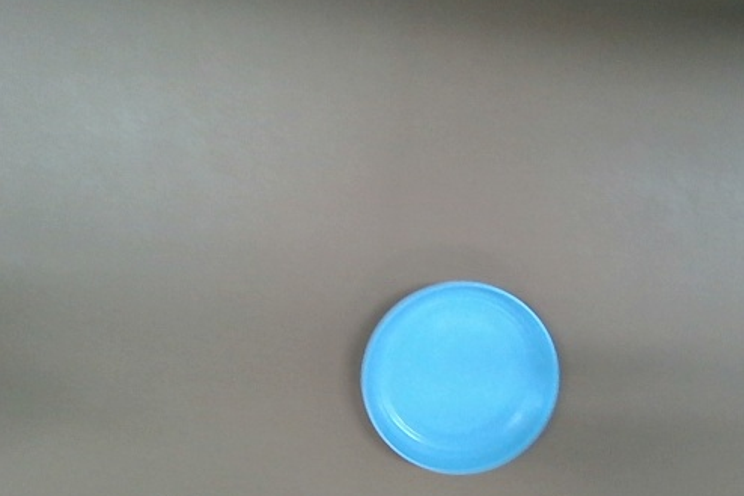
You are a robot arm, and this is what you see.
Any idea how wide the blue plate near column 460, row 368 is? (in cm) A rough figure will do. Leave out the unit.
20
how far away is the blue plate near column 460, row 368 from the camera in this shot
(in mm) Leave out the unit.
598
